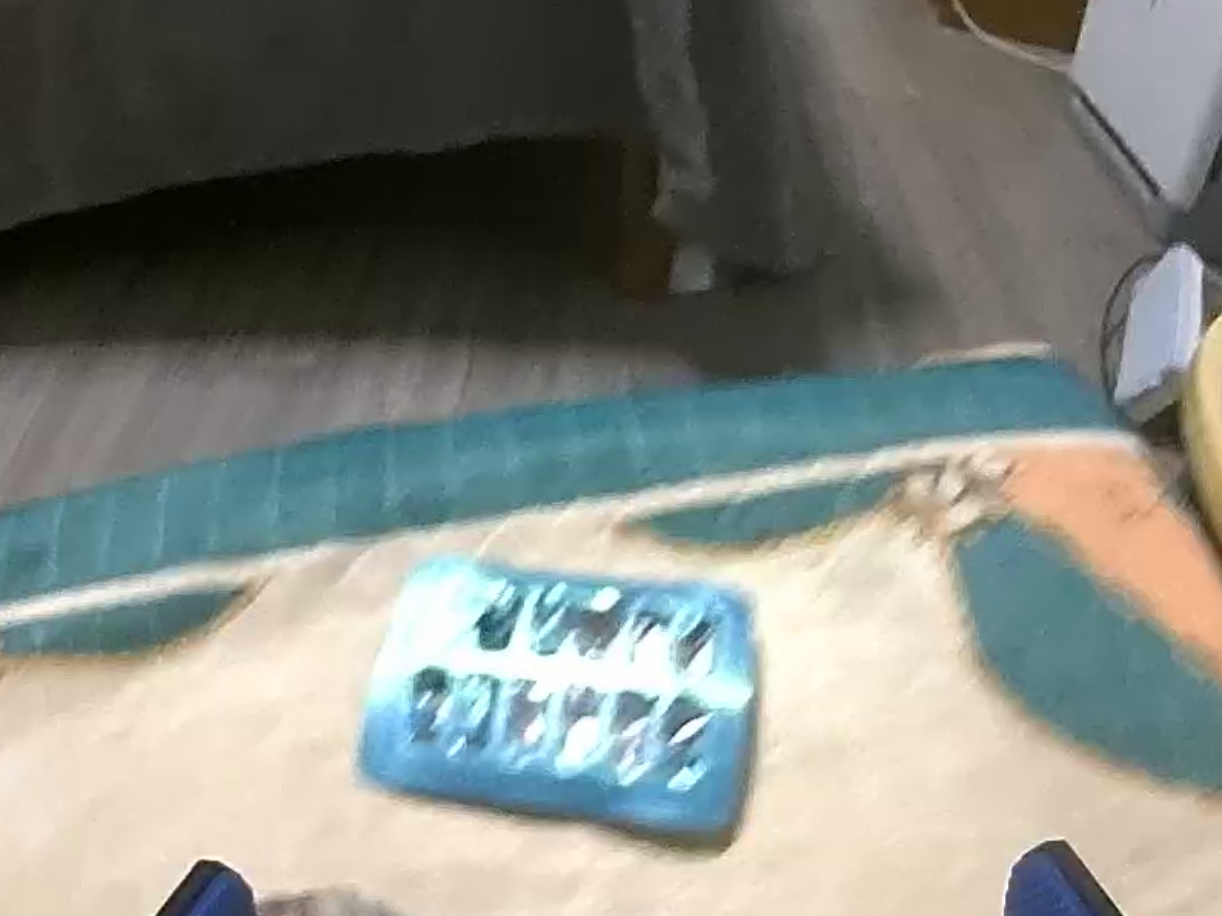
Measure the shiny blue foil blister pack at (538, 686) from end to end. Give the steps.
Real size ≈ 10.2 cm
Edges: (375, 659), (757, 723)
Size in the image = sqrt((757 - 375)^2 + (723 - 659)^2) = 387 px
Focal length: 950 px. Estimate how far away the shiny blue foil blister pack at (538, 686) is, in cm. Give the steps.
Distance = focal length * real size / size in the image = 950 * 10.2 / 387 = 25.0 cm
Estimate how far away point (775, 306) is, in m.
0.741
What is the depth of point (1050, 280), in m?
0.806
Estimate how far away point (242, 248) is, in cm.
77.1
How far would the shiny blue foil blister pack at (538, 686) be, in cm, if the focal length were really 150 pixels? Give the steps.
Distance = focal length * real size / size in the image = 150 * 10.2 / 387 = 4.0 cm
